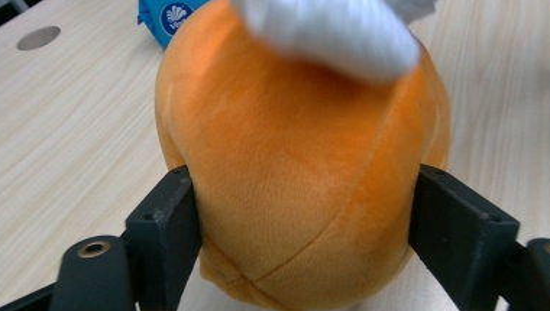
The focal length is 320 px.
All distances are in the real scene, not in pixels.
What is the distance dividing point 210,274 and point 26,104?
29.8 centimetres

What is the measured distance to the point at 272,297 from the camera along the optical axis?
0.260 ft

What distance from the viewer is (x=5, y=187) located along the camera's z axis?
0.742ft

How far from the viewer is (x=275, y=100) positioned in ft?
0.24

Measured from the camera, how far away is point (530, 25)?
25.7cm

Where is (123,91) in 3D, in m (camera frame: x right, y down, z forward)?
(-0.133, -0.056, 0.277)

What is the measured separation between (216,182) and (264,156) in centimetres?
1.4

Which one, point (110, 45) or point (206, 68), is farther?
point (110, 45)

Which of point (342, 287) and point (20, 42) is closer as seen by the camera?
point (342, 287)

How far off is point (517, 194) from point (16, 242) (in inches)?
11.73

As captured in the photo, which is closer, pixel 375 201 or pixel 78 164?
pixel 375 201

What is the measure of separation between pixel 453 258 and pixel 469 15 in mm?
285

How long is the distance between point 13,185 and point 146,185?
0.345 feet

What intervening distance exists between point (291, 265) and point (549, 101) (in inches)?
9.06

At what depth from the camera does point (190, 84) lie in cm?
8.1

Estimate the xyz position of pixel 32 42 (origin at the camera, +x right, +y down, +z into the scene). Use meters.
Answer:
(-0.278, -0.129, 0.361)

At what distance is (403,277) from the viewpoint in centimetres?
15.2

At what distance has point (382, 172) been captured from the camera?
0.07 metres

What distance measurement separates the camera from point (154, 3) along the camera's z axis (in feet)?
0.88

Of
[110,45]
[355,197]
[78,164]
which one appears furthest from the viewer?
[110,45]

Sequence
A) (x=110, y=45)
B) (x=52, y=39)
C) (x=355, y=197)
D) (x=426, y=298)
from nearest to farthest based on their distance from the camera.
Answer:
(x=355, y=197)
(x=426, y=298)
(x=110, y=45)
(x=52, y=39)

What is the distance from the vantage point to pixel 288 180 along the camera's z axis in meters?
0.07

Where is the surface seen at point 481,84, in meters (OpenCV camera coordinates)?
(0.148, -0.051, 0.224)
